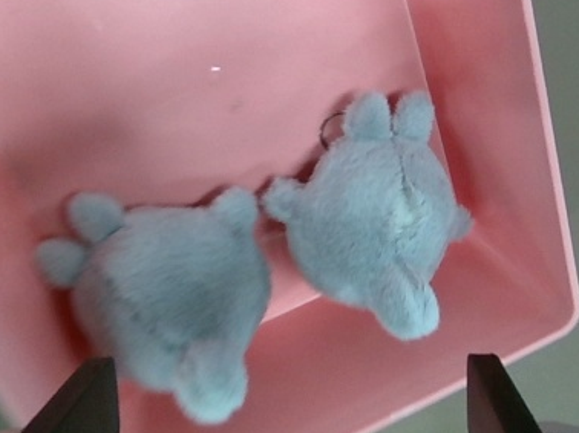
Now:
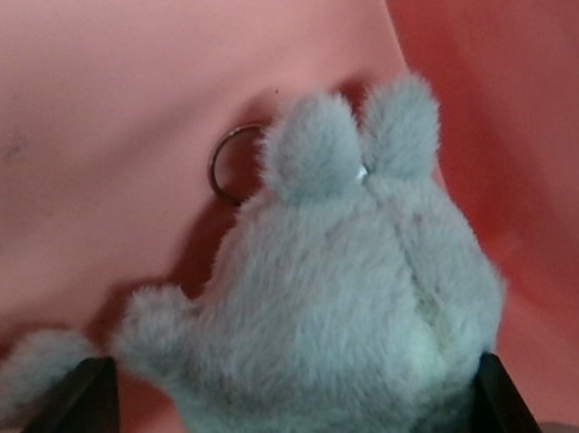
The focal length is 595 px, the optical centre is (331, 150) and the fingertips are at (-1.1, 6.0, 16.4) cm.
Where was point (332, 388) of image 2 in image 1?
[357, 215]
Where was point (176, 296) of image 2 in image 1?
[295, 181]
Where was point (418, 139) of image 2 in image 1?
[421, 122]
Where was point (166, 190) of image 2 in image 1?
[297, 135]
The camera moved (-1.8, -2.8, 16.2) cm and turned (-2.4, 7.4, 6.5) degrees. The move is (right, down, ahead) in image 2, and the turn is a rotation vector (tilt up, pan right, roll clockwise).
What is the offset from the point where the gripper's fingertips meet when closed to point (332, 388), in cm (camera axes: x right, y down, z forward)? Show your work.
Match in image 1: (357, 215)
Lens distortion: small
Corrected for the turn = (357, 215) rotated by (2.4, -7.4, -6.5) degrees = (286, 191)
Parallax in y = 191 - 388 = -197 px
Pixels from centre = 191 - 150 = 41 px
Depth = (focal length × move down - pixels from centre × move ahead) / parallax = (595 × (-2.8) - 41 × 16.2) / (-197) = (-1666 - 664.2) / (-197) = -2330.2 / (-197) = 11.8 cm
Right of the camera = (x - centre x) × depth / focal length = (332 - 331) × 11.8 / 595 = 0.0 cm
Down from the camera = (y - centre y) × depth / focal length = (388 - 150) × 11.8 / 595 = 4.7 cm
From the fingertips = (right, down, depth) - fingertips = (0.0, 4.7, 11.8) - (-1.1, 6.0, 16.4) = (1.1, -1.3, -4.6) cm
Would the fingertips close on that exact spot? maybe
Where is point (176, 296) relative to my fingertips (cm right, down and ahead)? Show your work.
Match in image 1: (295, 181)
Lens distortion: small
Corrected for the turn = (295, 181) rotated by (2.4, -7.4, -6.5) degrees = (219, 165)
Parallax in y = 165 - 296 = -131 px
Pixels from centre = 165 - 150 = 15 px
Depth = (focal length × move down - pixels from centre × move ahead) / parallax = (595 × (-2.8) - 15 × 16.2) / (-131) = (-1666 - 243) / (-131) = -1909 / (-131) = 14.6 cm
Right of the camera = (x - centre x) × depth / focal length = (176 - 331) × 14.6 / 595 = -3.8 cm
Down from the camera = (y - centre y) × depth / focal length = (296 - 150) × 14.6 / 595 = 3.6 cm
From the fingertips = (right, down, depth) - fingertips = (-3.8, 3.6, 14.6) - (-1.1, 6.0, 16.4) = (-2.7, -2.4, -1.8) cm
Would the fingertips close on that exact spot? no
